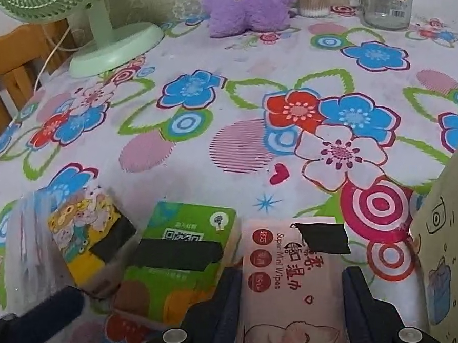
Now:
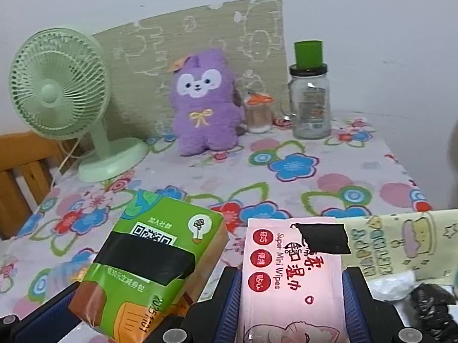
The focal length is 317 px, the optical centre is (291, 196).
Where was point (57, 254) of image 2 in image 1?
[31, 177]
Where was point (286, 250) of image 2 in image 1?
moved
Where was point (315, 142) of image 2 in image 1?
[394, 33]
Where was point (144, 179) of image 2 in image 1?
[159, 66]
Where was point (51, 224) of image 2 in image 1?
[27, 136]
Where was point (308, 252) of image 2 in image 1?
moved
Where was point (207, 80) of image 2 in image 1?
out of view
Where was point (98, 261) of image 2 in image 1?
moved
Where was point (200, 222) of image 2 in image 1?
moved
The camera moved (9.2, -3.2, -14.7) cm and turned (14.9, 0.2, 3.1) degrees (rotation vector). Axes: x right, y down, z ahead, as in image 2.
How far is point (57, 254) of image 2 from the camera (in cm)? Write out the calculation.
Same point in image 1: (31, 177)
Lens distortion: too large to triangulate
Depth ≈ 38.2 cm
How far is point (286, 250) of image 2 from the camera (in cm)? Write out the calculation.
Same point in image 1: it moved, so can't triangulate
Depth ≈ 12.8 cm
